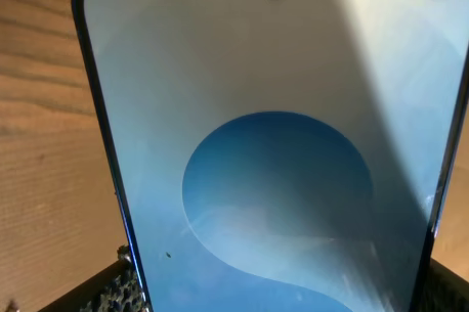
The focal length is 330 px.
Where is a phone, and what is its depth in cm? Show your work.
Pixel: (282, 80)
Edge pixels: (109, 157), (452, 157)
Size in the image = 452 - 109 = 343 px
True size ≈ 7.4 cm
Distance from the camera = focal length · true size / size in the image = 330 · 7.4 / 343 = 7.1 cm
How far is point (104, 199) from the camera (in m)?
0.277
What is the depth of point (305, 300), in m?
0.088
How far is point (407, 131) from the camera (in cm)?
6.8
